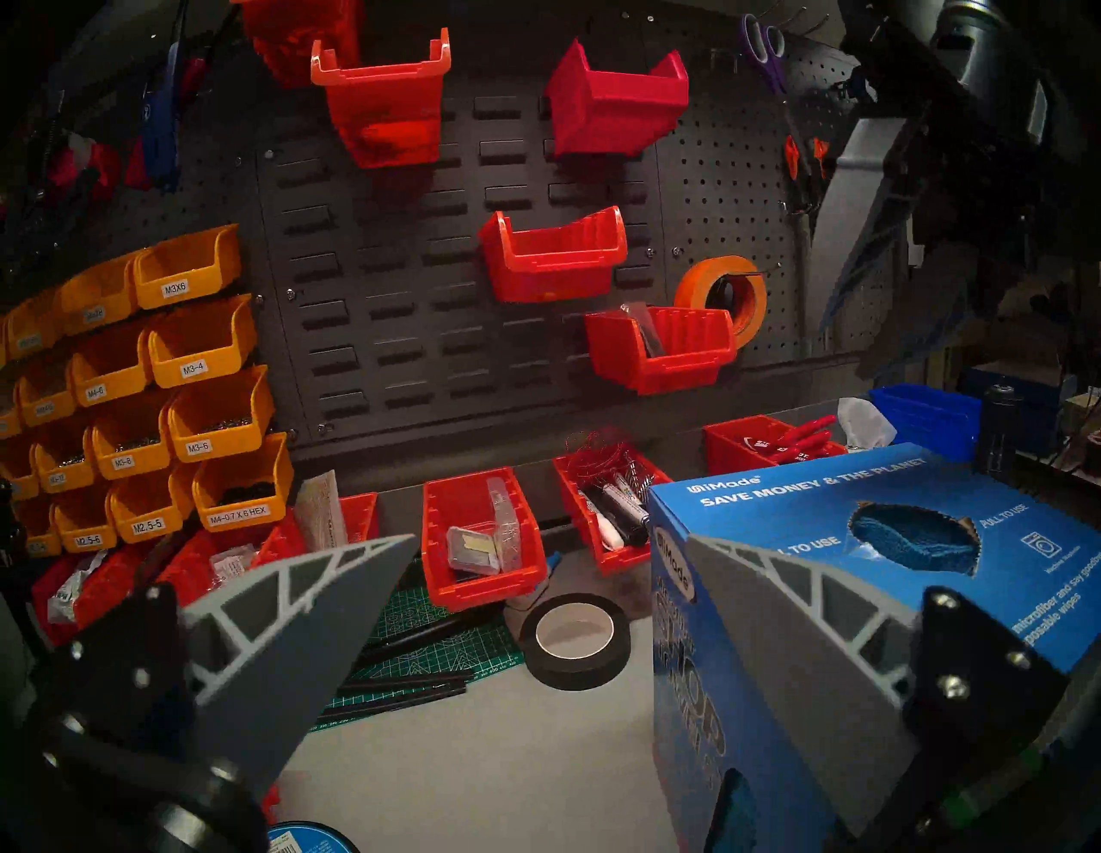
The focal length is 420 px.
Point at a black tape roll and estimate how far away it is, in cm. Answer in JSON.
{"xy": [575, 638], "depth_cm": 41.0}
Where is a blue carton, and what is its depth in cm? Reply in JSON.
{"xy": [953, 528], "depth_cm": 15.2}
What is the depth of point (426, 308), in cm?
46.0
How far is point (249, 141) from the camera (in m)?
0.37
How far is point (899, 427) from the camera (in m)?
0.59
